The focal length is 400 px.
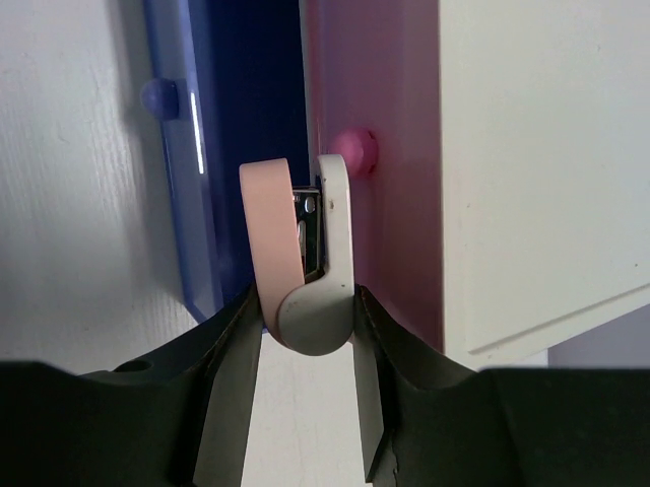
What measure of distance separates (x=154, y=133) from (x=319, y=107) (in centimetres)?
10.6

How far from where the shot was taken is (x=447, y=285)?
0.386 ft

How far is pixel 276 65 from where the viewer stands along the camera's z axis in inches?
9.76

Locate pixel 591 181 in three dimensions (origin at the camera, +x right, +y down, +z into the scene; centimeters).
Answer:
(10.5, -2.7, 15.6)

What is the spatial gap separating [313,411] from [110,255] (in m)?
0.179

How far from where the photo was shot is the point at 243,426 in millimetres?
112

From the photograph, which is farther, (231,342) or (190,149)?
(190,149)

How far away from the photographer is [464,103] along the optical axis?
0.114m

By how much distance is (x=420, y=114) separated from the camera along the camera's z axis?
0.116m

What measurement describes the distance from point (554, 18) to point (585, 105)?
0.035m

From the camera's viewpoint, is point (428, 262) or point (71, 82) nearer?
point (428, 262)

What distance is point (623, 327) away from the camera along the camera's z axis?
416 millimetres

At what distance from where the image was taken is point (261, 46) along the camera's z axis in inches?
9.52

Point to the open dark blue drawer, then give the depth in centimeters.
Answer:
(249, 122), 24.4 centimeters

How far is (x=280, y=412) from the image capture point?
28.1cm

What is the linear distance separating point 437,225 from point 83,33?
0.659 feet

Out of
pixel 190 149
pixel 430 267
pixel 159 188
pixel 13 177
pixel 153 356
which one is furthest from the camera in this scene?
pixel 159 188

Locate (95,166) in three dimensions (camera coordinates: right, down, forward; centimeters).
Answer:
(-12.0, -4.3, 20.6)
